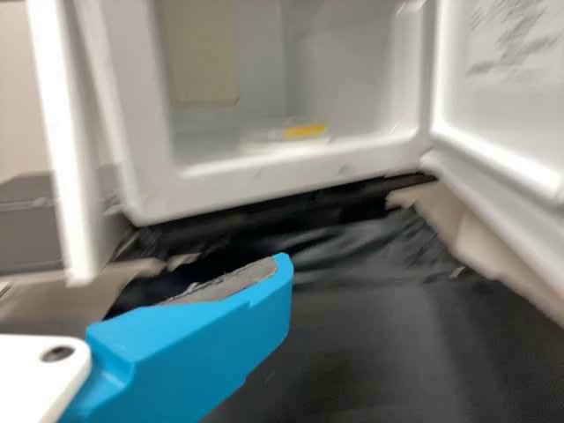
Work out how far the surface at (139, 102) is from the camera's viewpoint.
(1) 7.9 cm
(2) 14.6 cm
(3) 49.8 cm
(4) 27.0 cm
4
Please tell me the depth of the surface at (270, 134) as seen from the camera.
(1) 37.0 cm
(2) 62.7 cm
1
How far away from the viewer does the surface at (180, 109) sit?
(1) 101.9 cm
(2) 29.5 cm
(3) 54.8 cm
3
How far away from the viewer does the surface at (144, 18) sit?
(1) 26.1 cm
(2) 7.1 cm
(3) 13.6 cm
1
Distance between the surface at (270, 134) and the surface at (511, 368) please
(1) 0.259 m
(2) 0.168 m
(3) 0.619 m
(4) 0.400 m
1
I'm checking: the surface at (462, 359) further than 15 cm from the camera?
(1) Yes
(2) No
1
